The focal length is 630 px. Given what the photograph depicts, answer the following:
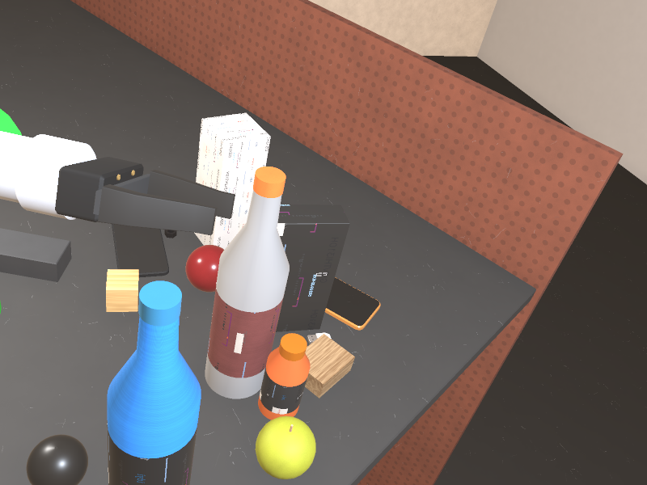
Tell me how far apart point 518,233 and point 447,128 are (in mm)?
210

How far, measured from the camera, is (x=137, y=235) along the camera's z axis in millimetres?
943

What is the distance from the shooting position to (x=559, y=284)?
270.6cm

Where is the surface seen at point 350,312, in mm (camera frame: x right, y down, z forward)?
(39, 101, 907)

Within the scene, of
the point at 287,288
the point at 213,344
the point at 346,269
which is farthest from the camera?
the point at 346,269

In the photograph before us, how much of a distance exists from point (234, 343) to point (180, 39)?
92.3 cm

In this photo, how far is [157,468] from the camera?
0.527 m

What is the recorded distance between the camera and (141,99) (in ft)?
4.214

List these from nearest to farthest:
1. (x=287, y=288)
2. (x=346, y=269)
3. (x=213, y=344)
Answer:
(x=213, y=344)
(x=287, y=288)
(x=346, y=269)

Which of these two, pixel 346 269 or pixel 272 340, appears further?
pixel 346 269

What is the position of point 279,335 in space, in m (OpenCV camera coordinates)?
(-0.060, 0.128, 0.855)

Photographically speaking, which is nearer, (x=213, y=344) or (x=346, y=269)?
(x=213, y=344)

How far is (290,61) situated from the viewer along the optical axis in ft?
3.980

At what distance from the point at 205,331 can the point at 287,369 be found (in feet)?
0.597

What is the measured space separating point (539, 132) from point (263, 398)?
57.1 centimetres

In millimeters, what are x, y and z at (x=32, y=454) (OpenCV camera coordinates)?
(-282, 206, 606)

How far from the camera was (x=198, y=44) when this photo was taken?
1.365 metres

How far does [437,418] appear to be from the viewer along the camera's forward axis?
1.324 metres

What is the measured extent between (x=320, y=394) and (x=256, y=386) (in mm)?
81

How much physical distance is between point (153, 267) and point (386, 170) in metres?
0.481

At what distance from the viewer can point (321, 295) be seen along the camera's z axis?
0.834 m

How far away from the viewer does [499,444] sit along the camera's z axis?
6.480ft

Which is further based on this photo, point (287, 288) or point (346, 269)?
point (346, 269)
